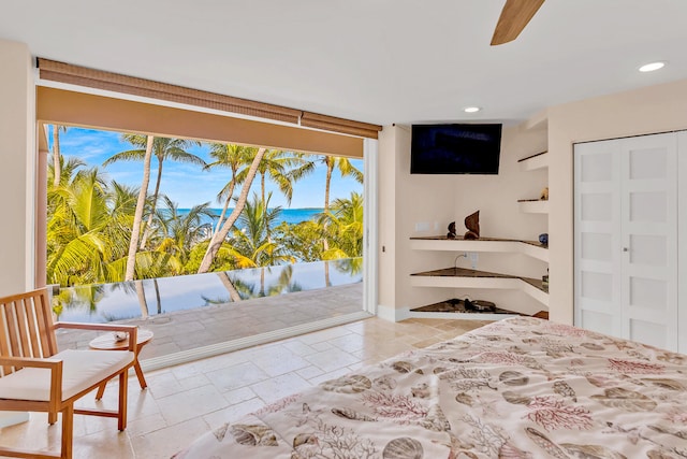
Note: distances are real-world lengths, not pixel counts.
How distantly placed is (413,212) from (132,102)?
3241mm

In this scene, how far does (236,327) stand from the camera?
419cm

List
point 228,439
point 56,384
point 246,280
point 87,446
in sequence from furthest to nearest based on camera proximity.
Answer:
point 246,280 > point 87,446 > point 56,384 > point 228,439

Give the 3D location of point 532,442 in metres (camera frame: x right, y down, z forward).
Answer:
(0.52, 0.59, 1.01)

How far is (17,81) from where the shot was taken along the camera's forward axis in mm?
2277

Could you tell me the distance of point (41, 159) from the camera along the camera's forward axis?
3744 millimetres

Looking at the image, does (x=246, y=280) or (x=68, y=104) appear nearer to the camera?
(x=68, y=104)

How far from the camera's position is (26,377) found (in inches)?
72.9

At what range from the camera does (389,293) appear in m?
4.52

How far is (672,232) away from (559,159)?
3.58 ft

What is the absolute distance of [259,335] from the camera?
3.85 m

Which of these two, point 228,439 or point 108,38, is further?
point 108,38

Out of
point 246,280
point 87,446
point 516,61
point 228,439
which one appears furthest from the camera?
point 246,280

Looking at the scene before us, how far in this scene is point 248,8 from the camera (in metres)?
1.87

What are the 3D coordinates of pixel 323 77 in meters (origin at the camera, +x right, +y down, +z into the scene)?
(-0.15, -1.16, 2.82)

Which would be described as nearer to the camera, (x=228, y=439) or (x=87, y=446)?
(x=228, y=439)

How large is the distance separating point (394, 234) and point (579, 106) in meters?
2.23

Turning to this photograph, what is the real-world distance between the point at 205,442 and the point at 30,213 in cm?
236

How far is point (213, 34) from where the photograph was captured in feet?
7.05

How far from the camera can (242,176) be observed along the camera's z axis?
31.2 feet

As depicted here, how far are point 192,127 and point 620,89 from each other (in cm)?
395

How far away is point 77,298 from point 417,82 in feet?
19.8

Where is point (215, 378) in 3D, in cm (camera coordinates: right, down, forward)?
(-101, 118, 290)
